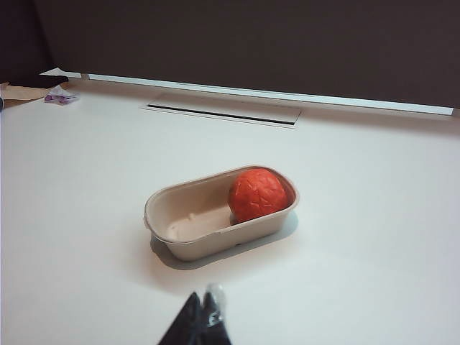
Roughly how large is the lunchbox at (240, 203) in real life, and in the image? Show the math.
Physical size ~ 18.7 cm
Edges: (152, 233), (293, 186)
Size in the image = sqrt((293 - 152)**2 + (233 - 186)**2) = 149 px
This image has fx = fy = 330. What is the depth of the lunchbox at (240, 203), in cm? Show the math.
Depth = focal length * physical size / size in the image = 330 * 18.7 / 149 = 41.4 cm
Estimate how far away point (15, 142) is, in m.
0.671
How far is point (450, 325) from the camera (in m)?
0.312
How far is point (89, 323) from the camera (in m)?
0.326
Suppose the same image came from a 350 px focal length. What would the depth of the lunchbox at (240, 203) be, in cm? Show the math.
Depth = focal length * physical size / size in the image = 350 * 18.7 / 149 = 43.9 cm
